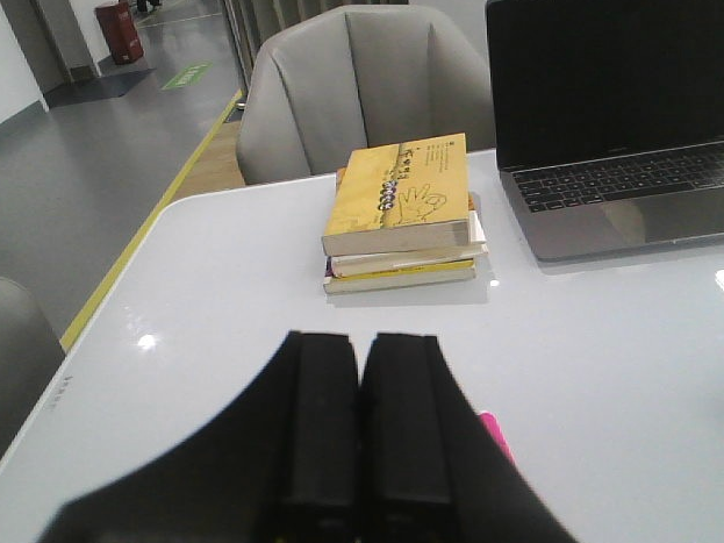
Prompt: How much further away from here is pixel column 638, row 261 than pixel column 267, row 492? Roughly is fine. Tell me briefly.
Response: Roughly 479 mm farther from the camera.

Prompt: How much further away from here is pixel column 644, row 315 than pixel column 256, row 526? Roughly is fine. Tell me briefly.
Response: Roughly 424 mm farther from the camera.

Prompt: How much further away from here is pixel column 330, row 116 than pixel column 597, row 519? Roughly is fine. Tell me briefly.
Response: Roughly 718 mm farther from the camera.

Prompt: Find the distance between pixel column 313, row 158 and the camera. Roughly is fine. Answer in a sentence.
Response: It's roughly 1081 mm from the lens.

Prompt: How far is pixel column 313, row 158 away from pixel column 330, row 116? Roughly is fine. Tell me briefly.
Response: 85 mm or so.

Prompt: If I drew a straight line from pixel column 256, row 526 to pixel column 644, row 315, how long would it be? Roughly is fine. Tell me briefly.
Response: Approximately 492 mm.

